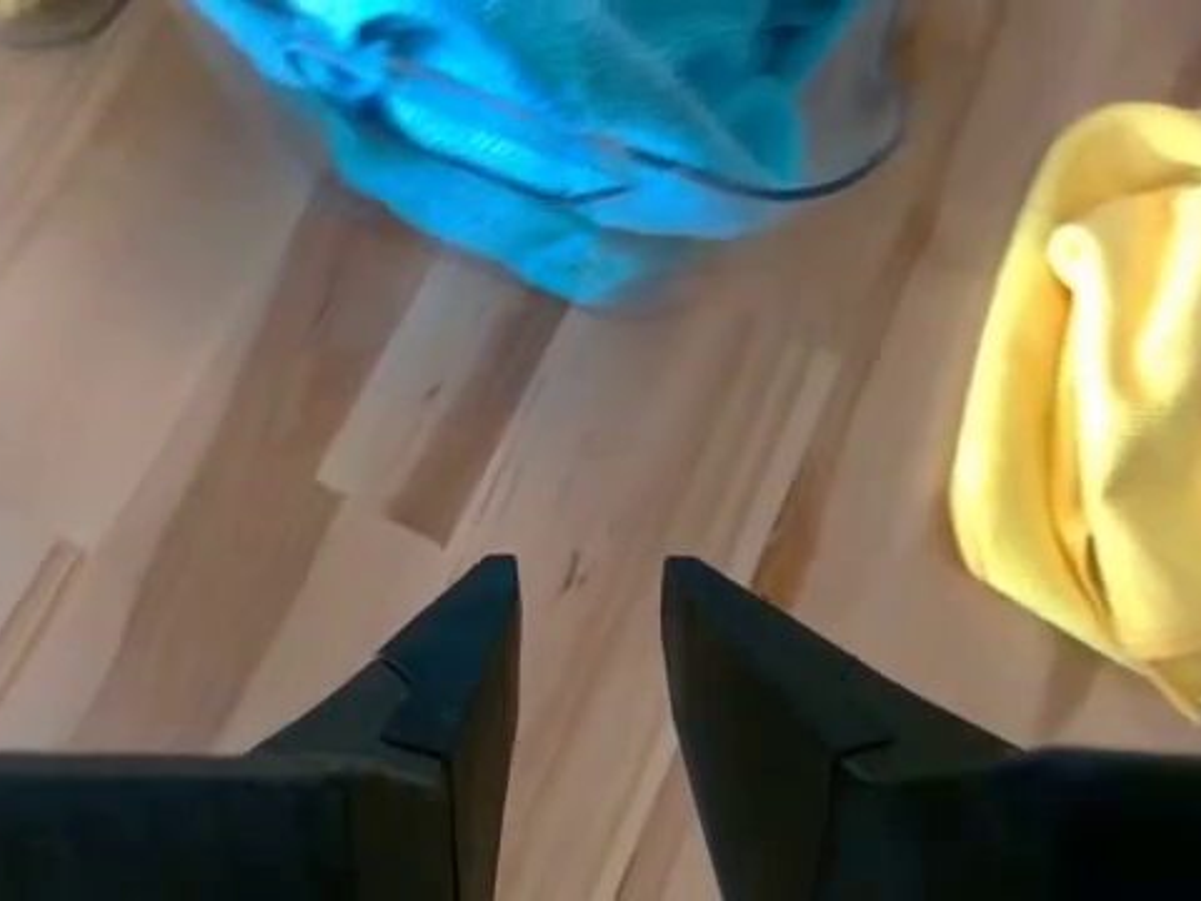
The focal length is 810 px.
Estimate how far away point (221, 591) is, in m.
0.230
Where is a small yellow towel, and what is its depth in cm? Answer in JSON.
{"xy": [1134, 499], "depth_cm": 24.0}
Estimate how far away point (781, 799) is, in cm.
6.8
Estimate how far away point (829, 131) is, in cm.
27.8
